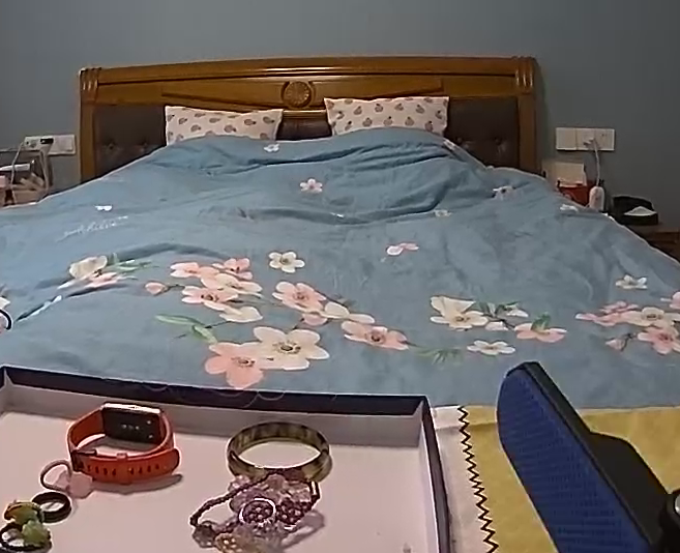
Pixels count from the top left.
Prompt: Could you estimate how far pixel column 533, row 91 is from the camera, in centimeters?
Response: Estimated at 228.5 centimeters.

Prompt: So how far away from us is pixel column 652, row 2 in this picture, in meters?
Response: Depth: 2.211 meters.

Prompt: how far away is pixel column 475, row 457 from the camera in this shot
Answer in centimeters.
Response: Maybe 38.6 centimeters.

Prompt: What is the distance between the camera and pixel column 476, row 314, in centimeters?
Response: 95.1 centimeters from the camera.

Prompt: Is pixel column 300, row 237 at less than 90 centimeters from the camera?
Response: nope

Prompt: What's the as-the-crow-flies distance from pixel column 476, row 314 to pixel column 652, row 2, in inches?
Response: I get 79.6 inches.

